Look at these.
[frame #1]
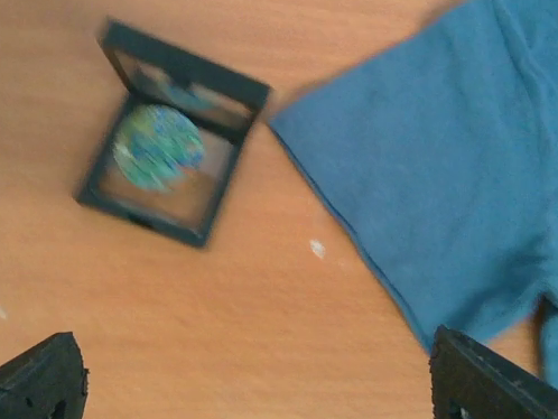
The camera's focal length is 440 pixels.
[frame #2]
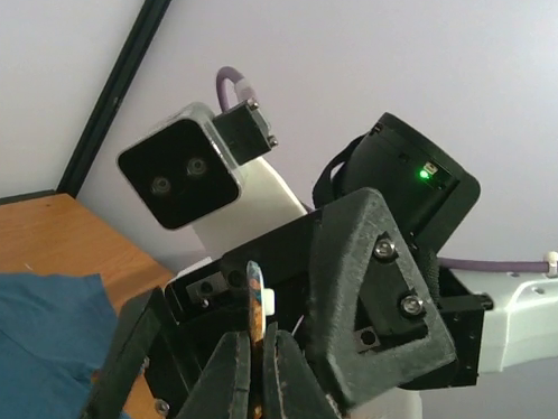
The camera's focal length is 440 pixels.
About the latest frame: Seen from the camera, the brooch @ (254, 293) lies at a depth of 0.100 metres.
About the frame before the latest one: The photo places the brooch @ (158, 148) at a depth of 0.215 metres.
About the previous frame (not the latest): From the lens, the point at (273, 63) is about 0.259 metres away.
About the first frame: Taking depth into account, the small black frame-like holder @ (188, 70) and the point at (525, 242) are 0.227 metres apart.
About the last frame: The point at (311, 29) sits 0.685 metres from the camera.
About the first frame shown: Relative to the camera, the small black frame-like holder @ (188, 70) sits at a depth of 0.163 metres.
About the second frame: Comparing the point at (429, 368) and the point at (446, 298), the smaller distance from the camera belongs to the point at (429, 368).
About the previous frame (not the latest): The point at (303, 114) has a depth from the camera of 0.255 metres.
